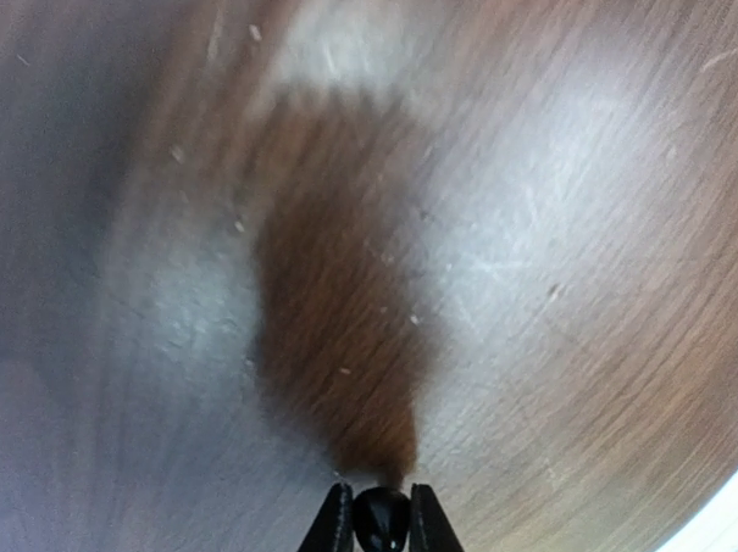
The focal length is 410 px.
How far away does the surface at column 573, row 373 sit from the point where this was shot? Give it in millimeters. about 92 mm
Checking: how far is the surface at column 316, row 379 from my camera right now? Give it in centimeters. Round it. about 9 cm
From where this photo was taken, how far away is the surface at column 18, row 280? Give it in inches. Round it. about 3 in
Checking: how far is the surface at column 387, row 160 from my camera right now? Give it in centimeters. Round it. about 7 cm
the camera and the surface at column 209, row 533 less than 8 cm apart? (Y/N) N
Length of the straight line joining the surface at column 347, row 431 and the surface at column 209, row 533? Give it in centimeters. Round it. about 6 cm
